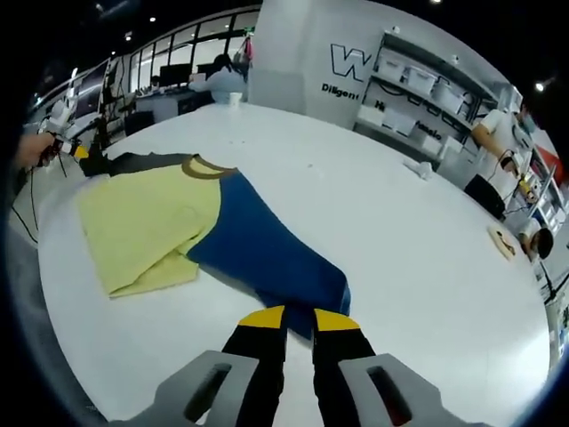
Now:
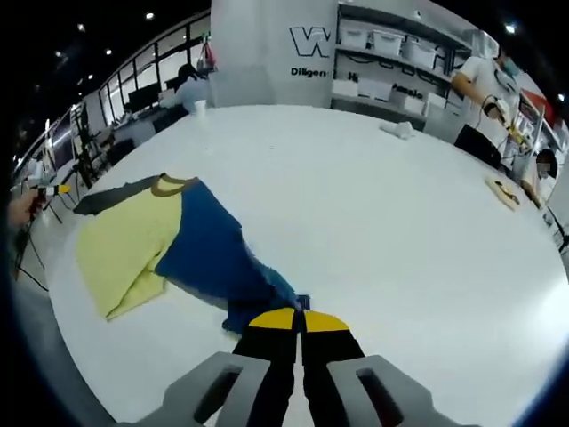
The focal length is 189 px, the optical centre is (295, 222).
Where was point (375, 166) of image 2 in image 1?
[400, 200]
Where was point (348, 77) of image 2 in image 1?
[375, 105]
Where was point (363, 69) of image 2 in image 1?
[391, 100]
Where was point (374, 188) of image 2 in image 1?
[399, 219]
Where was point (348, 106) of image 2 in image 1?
[369, 132]
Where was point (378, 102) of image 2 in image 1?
[398, 135]
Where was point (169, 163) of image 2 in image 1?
[199, 145]
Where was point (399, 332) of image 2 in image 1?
[414, 344]
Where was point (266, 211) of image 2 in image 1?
[309, 219]
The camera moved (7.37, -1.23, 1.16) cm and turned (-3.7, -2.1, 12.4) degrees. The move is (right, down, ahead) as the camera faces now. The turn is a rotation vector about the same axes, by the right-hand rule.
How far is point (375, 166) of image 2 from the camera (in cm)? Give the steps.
In image 1: (400, 200)
Lens distortion: too large to triangulate
Estimated depth: about 39.3 cm
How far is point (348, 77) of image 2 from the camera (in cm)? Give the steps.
In image 1: (375, 105)
Lens distortion: too large to triangulate
Estimated depth: about 175.5 cm
